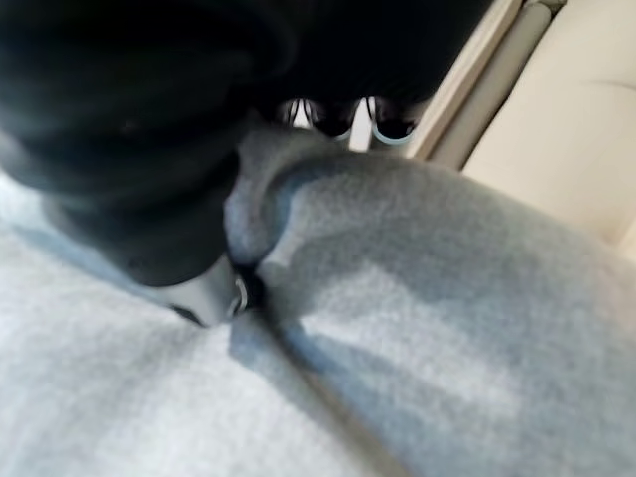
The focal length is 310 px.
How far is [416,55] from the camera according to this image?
0.207ft

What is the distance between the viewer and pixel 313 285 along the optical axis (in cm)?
8.3

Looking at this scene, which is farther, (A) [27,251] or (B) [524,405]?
(A) [27,251]

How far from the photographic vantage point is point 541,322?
72mm

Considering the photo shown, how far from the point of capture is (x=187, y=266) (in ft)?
0.221

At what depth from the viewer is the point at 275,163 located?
0.084 metres

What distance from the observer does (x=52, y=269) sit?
88 millimetres

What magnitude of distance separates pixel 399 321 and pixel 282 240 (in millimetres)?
37

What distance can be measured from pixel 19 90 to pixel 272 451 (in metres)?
0.078

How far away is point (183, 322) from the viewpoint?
87mm

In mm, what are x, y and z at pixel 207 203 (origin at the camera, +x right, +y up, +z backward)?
(-22, 7, -61)

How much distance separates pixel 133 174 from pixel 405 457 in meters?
0.078

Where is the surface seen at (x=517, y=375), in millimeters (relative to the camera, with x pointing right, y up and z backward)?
(44, -30, -70)

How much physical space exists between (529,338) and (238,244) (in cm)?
7.2

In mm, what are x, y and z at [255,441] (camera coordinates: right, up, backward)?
(-14, -47, -70)

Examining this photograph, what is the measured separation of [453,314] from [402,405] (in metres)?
0.024

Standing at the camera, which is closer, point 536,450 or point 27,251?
point 536,450

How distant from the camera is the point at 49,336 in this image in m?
0.079

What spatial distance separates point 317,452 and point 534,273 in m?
0.063

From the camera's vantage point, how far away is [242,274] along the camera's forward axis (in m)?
0.086
